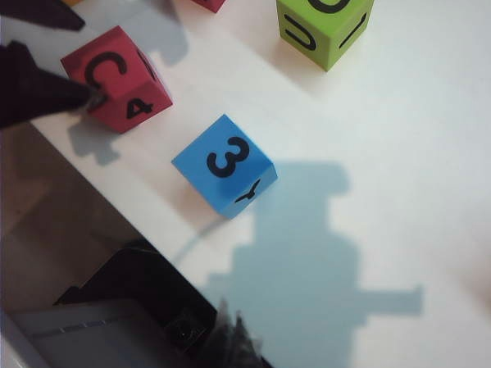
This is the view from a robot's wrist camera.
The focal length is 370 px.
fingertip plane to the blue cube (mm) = 155
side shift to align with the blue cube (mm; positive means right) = -20
